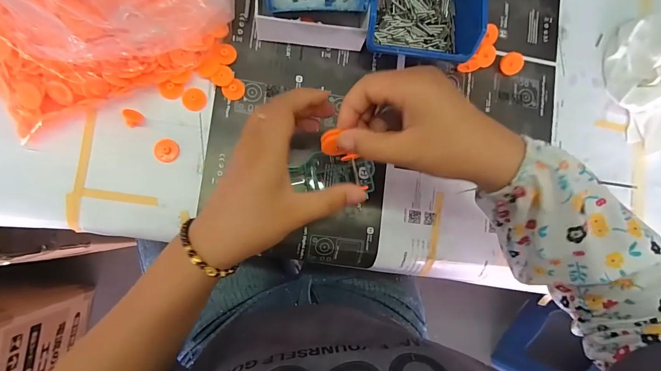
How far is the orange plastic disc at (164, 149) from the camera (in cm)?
32.3
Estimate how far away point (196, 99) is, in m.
0.327
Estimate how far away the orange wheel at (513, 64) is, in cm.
37.1
